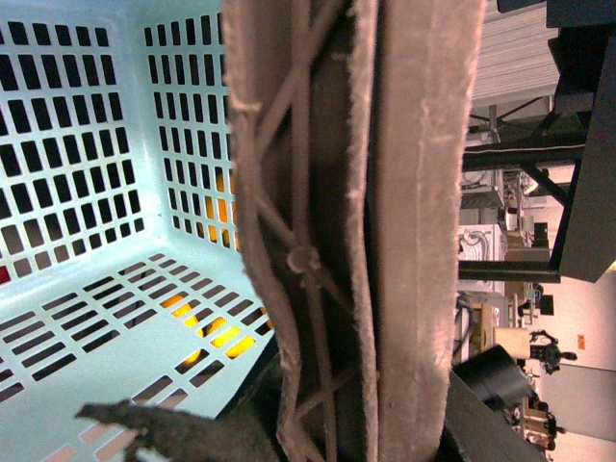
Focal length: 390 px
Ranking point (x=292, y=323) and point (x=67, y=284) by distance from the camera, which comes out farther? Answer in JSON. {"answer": "point (x=67, y=284)"}
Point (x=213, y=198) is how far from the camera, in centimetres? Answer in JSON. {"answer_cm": 31.2}
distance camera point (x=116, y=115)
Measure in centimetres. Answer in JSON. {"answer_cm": 30.6}
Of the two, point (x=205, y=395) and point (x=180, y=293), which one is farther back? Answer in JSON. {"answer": "point (x=180, y=293)"}
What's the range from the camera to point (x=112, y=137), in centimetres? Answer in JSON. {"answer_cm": 30.4}
